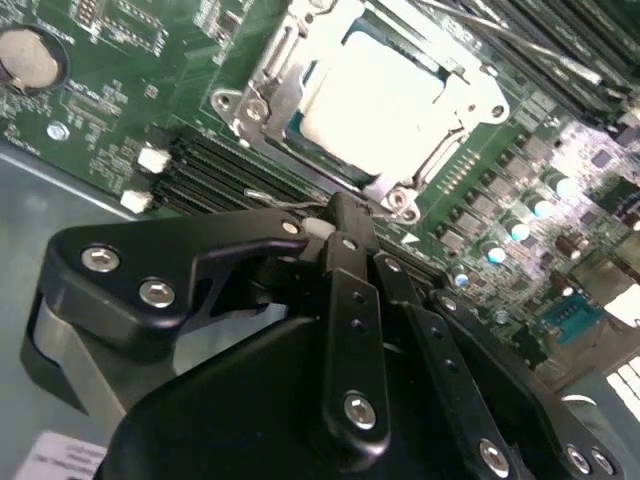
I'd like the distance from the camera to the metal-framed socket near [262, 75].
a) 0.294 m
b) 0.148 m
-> b
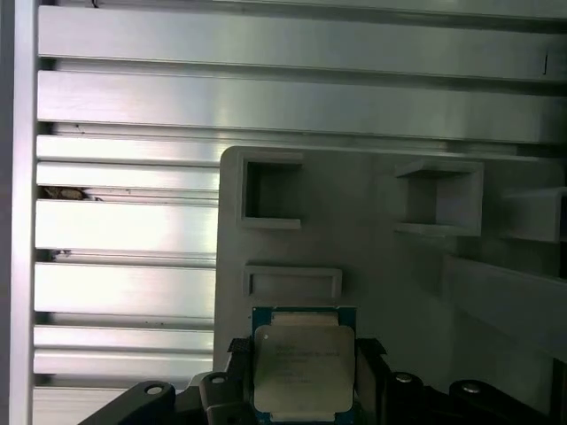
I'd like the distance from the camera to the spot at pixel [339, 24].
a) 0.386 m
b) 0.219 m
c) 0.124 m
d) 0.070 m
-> b
